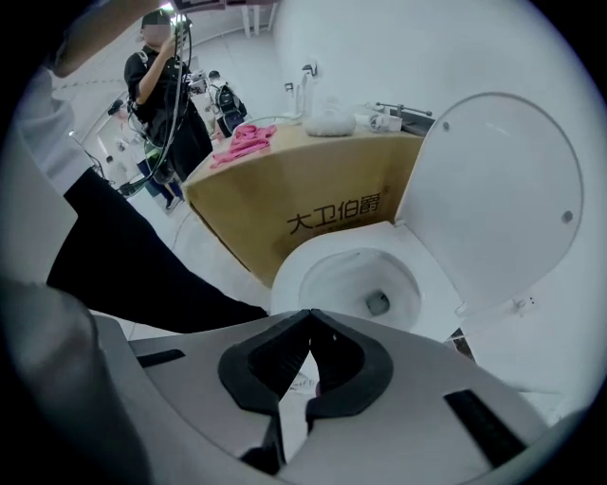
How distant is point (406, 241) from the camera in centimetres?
34.9

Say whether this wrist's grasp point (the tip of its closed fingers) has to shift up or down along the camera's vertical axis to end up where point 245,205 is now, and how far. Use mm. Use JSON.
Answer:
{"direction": "up", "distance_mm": 151}

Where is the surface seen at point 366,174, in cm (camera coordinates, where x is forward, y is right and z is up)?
(38.4, 16.9, 19.9)

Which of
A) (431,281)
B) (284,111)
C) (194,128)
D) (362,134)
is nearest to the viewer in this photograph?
(431,281)

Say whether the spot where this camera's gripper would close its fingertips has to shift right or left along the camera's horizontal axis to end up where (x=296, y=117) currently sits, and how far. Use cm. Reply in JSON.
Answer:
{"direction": "left", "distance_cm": 5.3}

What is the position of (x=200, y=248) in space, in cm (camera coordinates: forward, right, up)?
(108.2, -94.7, -5.7)

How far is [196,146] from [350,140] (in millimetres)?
1116

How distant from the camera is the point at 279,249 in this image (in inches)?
20.60

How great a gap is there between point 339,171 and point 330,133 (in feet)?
0.387

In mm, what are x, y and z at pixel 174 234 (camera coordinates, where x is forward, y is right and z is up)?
(1269, -1506, 87)

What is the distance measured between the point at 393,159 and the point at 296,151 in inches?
11.56

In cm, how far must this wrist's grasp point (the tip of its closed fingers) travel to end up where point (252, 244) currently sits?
41.0

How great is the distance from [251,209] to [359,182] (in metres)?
0.323

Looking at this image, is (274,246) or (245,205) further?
(274,246)

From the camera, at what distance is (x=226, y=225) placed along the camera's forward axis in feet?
1.254

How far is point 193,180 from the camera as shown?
0.270 meters

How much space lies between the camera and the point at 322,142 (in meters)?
0.293

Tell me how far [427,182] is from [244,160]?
0.433 metres

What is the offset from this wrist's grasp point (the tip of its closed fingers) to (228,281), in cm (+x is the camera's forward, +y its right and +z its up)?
(76.4, -53.5, -21.3)

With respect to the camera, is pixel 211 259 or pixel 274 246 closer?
pixel 274 246

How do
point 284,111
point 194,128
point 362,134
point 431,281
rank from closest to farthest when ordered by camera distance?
point 431,281 < point 362,134 < point 194,128 < point 284,111

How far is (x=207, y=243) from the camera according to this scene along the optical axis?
1.102 meters

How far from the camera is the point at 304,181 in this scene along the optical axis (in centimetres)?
35.4

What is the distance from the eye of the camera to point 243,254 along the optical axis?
493 mm

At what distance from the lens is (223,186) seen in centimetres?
29.8

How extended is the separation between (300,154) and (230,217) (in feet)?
0.806
